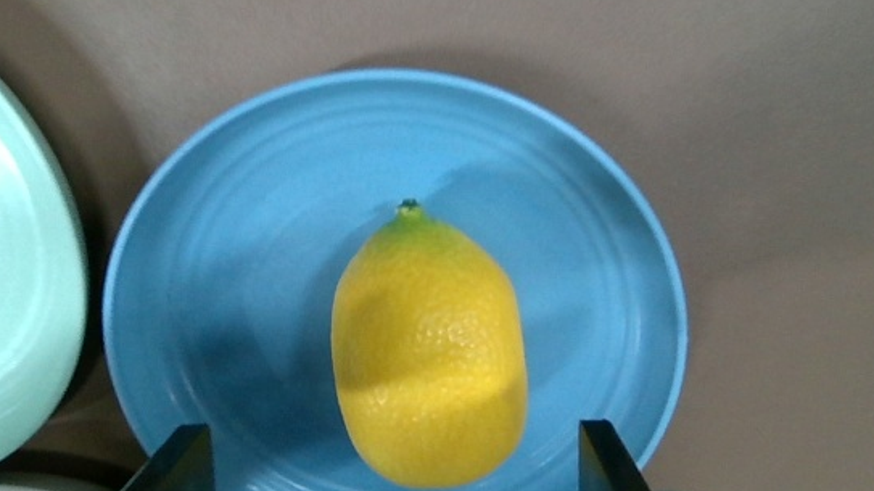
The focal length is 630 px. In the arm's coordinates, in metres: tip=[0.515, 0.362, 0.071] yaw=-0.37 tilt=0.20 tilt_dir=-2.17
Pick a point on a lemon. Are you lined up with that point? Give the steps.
Lemon: at (425, 317)
Going straight down, the gripper lands at: (400, 410)
Error right in the picture ≈ 0.007 m
Error up in the picture ≈ 0.024 m
Picture right, in the arm's axes = (cos(yaw), sin(yaw)) = (cos(-0.37), sin(-0.37)) = (0.932, -0.362)
Picture up, in the arm's axes = (-sin(yaw), cos(yaw)) = (0.362, 0.932)
Move = error right × picture right + error up × picture up = 0.007 × (0.932, -0.362) + 0.024 × (0.362, 0.932) = (0.015, 0.020) m
New position = tip + move = (0.515, 0.362) + (0.015, 0.020) = (0.530, 0.382) m
Length of the move = √(0.015² + 0.020²) = 0.025 m
Lined up (within 0.02 m)? 0.025 ≥ 0.02, so no
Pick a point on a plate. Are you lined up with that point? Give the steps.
Plate: at (243, 232)
Going straight down, the gripper lands at: (400, 410)
Error right in the picture ≈ -0.058 m
Error up in the picture ≈ 0.033 m
Picture right, in the arm's axes = (cos(yaw), sin(yaw)) = (cos(-0.37), sin(-0.37)) = (0.932, -0.362)
Picture up, in the arm's axes = (-sin(yaw), cos(yaw)) = (0.362, 0.932)
Move = error right × picture right + error up × picture up = -0.058 × (0.932, -0.362) + 0.033 × (0.362, 0.932) = (-0.042, 0.052) m
New position = tip + move = (0.515, 0.362) + (-0.042, 0.052) = (0.473, 0.414) m
Length of the move = √((-0.042)² + 0.052²) = 0.067 m
Lined up (within 0.02 m)? 0.067 ≥ 0.02, so no
